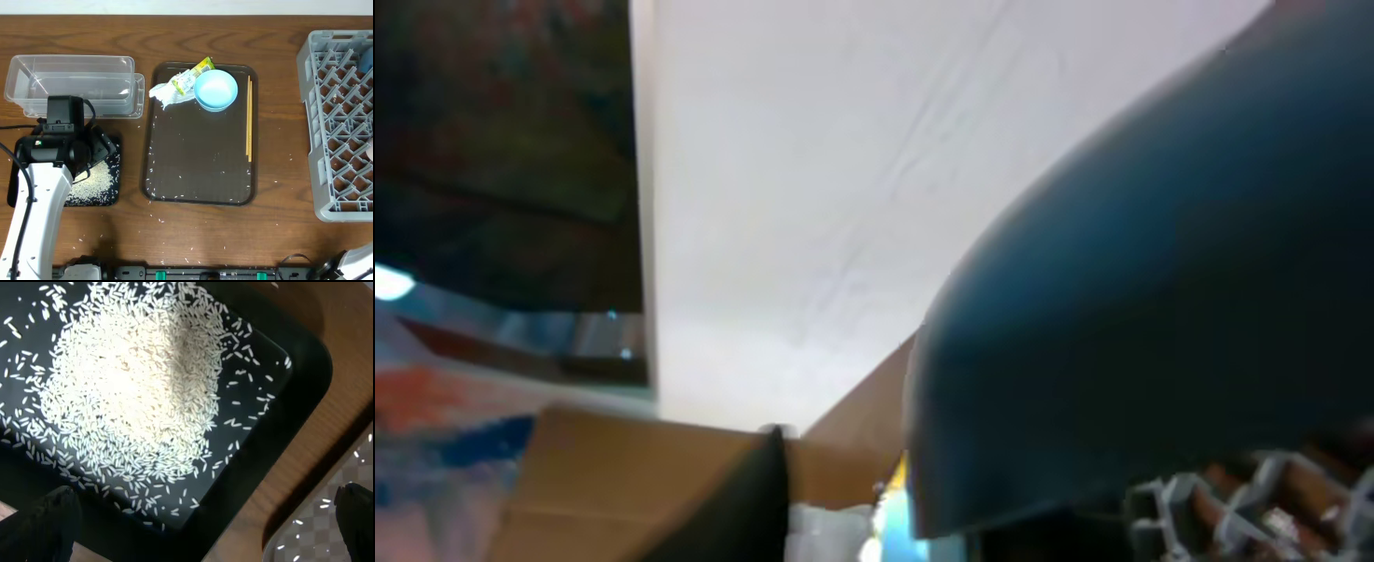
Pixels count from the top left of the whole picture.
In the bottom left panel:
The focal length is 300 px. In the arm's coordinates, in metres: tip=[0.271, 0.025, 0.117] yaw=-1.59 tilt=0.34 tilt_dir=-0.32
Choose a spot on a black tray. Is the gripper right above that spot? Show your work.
Black tray: pixel (306, 366)
Where the gripper would land: (186, 419)
Offset right in the picture ≈ 0.083 m
Offset up in the picture ≈ 0.039 m
Picture right, in the arm's axes = (cos(yaw), sin(yaw)) = (cos(-1.59), sin(-1.59)) = (-0.019, -1.000)
Picture up, in the arm's axes = (-sin(yaw), cos(yaw)) = (1.000, -0.019)
Move = offset right * picture right + offset up * picture up = 0.083 * (-0.019, -1.000) + 0.039 * (1.000, -0.019) = (0.037, -0.084) m
Goal = tip + move = (0.271, 0.025) + (0.037, -0.084) = (0.308, -0.059) m
Distance to move = sqrt(0.037^2 + (-0.084)^2) = 0.092 m
Lined up (within 0.02 m)? 0.092 >= 0.02, so no
